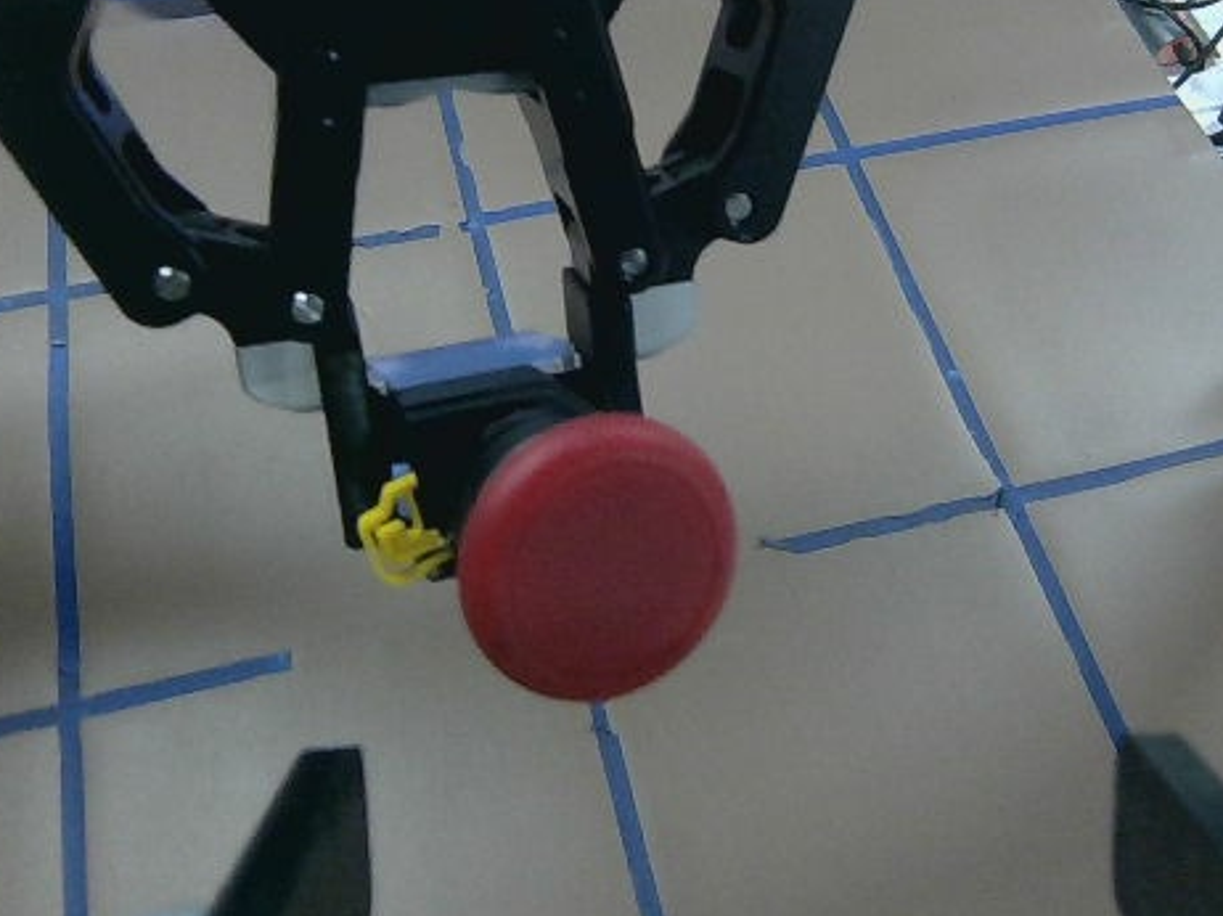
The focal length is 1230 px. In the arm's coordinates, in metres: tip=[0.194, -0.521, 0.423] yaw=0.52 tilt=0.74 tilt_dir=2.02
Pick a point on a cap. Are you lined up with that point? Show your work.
Cap: pixel (594, 557)
Going straight down, the gripper lands: below the picture
Offset right in the picture ≈ -0.018 m
Offset up in the picture ≈ 0.022 m
Picture right, in the arm's axes = (cos(yaw), sin(yaw)) = (cos(0.52), sin(0.52)) = (0.868, 0.497)
Picture up, in the arm's axes = (-sin(yaw), cos(yaw)) = (-0.497, 0.868)
Move = offset right * picture right + offset up * picture up = -0.018 * (0.868, 0.497) + 0.022 * (-0.497, 0.868) = (-0.027, 0.010) m
Goal = tip + move = (0.194, -0.521) + (-0.027, 0.010) = (0.167, -0.511) m
Length of the move = sqrt((-0.027)^2 + 0.010^2) = 0.029 m
Lined up (within 0.02 m)? 0.029 >= 0.02, so no
